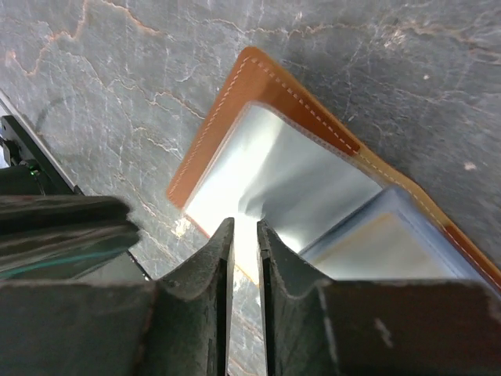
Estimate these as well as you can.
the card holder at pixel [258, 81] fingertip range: 7 cm
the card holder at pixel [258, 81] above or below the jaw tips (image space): above
